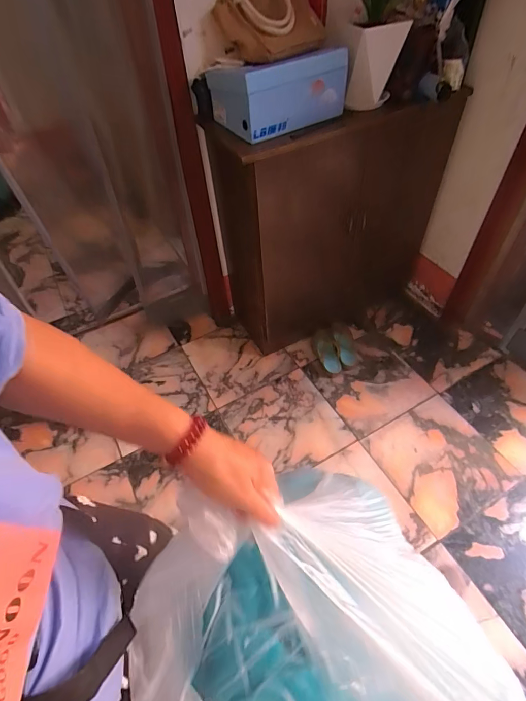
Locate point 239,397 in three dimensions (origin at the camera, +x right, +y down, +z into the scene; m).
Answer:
(-0.095, 0.196, 1.571)

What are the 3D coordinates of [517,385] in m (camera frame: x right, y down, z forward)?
(1.025, 0.140, 1.531)

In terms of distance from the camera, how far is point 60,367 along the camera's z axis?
12.97 inches

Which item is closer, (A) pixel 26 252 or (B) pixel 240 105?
(B) pixel 240 105

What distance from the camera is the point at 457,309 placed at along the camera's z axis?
5.447 feet

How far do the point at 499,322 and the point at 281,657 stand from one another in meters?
1.493

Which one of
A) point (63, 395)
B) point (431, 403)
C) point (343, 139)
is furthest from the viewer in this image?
point (431, 403)

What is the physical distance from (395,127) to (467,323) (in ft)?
2.902

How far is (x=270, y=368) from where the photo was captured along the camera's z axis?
5.335 feet

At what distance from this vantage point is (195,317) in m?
1.792

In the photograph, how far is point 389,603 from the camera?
0.476 metres

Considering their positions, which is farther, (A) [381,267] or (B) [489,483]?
(A) [381,267]

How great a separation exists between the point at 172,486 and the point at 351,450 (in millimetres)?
659

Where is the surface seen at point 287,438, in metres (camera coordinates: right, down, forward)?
(0.093, 0.333, 1.436)

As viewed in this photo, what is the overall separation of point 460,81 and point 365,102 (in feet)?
1.149

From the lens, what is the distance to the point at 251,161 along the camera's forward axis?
1.029m

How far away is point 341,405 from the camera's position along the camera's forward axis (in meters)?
1.500

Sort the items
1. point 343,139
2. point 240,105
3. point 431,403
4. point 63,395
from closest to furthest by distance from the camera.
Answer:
point 63,395 → point 240,105 → point 343,139 → point 431,403

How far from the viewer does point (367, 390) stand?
154.0 cm

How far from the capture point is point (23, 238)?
2.223 m

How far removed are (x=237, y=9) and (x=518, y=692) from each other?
1.670m

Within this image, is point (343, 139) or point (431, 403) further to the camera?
point (431, 403)

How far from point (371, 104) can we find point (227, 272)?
0.822 m
